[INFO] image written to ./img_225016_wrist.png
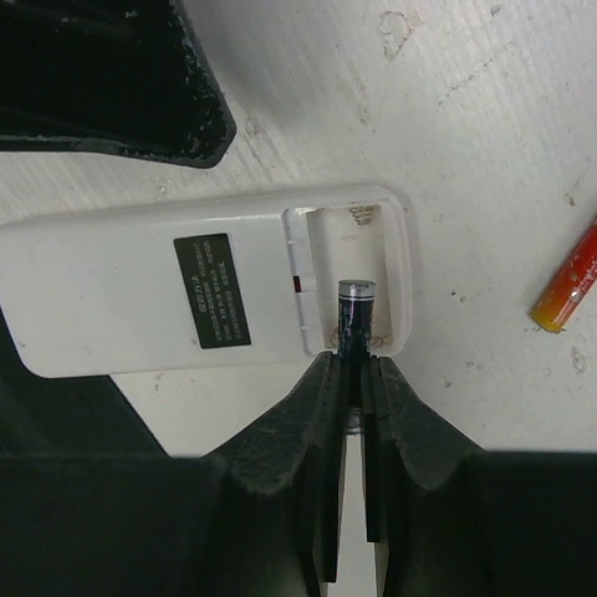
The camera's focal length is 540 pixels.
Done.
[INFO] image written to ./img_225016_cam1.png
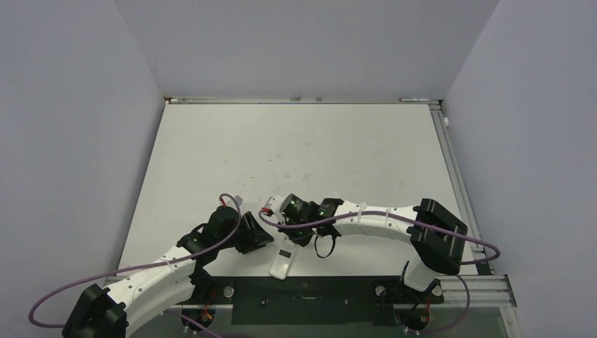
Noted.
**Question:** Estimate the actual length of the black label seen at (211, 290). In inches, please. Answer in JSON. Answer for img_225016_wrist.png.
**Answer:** {"result_in": 1.4}

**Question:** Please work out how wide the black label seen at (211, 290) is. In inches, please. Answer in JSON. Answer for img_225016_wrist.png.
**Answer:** {"result_in": 0.6}

